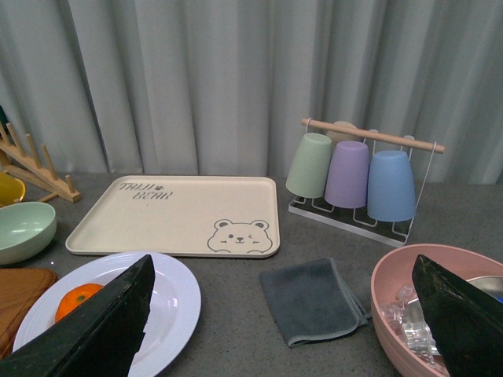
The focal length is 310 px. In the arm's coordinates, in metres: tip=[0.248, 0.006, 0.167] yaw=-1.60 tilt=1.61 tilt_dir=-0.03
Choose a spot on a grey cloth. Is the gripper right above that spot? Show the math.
Grey cloth: pixel (310, 298)
Going straight down, the gripper lands: below the picture
Error right in the picture: about 0.071 m
Error up in the picture: about 0.251 m
Picture right, in the arm's axes = (cos(yaw), sin(yaw)) = (cos(-1.60), sin(-1.60)) = (-0.029, -1.000)
Picture up, in the arm's axes = (-sin(yaw), cos(yaw)) = (1.000, -0.029)
Move = error right * picture right + error up * picture up = 0.071 * (-0.029, -1.000) + 0.251 * (1.000, -0.029) = (0.249, -0.078) m
Target = tip + move = (0.248, 0.006) + (0.249, -0.078) = (0.497, -0.072) m
Length of the move = sqrt(0.249^2 + (-0.078)^2) = 0.261 m
Lined up (within 0.02 m)? 0.261 >= 0.02, so no
